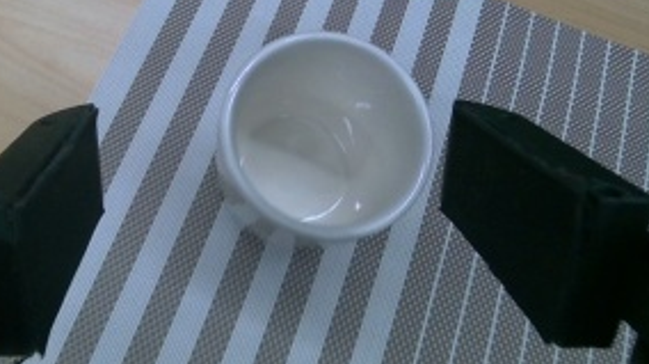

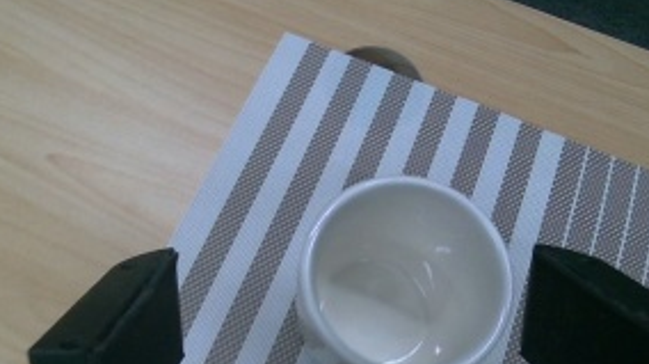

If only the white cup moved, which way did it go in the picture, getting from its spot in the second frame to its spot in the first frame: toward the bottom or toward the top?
toward the top

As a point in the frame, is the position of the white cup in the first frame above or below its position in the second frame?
above

